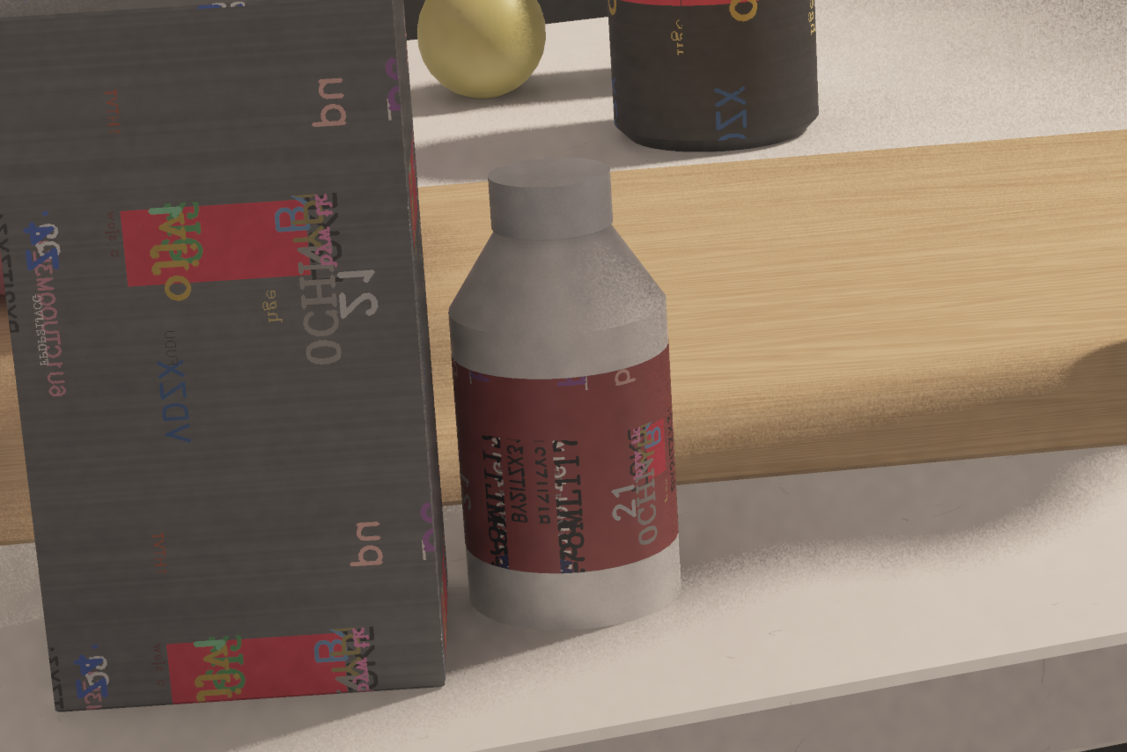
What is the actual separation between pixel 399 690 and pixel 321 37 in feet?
0.516

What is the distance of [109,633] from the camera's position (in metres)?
0.715

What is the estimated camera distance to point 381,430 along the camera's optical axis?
702mm

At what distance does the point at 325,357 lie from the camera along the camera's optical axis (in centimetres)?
69.6

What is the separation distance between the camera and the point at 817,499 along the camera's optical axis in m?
0.830

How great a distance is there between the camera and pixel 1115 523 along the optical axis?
2.621 ft

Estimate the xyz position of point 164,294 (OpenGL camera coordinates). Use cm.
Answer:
(-9.0, 1.8, -69.1)

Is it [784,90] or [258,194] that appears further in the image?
[784,90]

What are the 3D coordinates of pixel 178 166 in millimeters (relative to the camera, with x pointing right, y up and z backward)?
(-86, 47, -682)

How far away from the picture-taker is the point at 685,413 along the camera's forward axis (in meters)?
0.904

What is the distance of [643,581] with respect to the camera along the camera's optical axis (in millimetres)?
754

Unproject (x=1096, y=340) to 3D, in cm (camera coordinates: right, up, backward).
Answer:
(16.6, 1.1, -94.9)

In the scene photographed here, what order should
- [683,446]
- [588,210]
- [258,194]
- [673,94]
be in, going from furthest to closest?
1. [673,94]
2. [683,446]
3. [588,210]
4. [258,194]

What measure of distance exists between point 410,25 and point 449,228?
19.50 inches

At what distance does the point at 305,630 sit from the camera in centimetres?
71.6

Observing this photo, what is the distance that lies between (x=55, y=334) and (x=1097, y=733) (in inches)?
10.41

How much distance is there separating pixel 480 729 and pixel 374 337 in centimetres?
9.3

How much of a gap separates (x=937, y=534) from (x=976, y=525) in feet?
0.040

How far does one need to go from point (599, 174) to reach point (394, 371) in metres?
0.079

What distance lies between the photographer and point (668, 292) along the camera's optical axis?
1029mm

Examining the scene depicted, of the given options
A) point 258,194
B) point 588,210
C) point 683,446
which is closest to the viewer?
point 258,194

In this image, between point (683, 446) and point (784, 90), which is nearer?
point (683, 446)

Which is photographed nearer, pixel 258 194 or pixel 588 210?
pixel 258 194
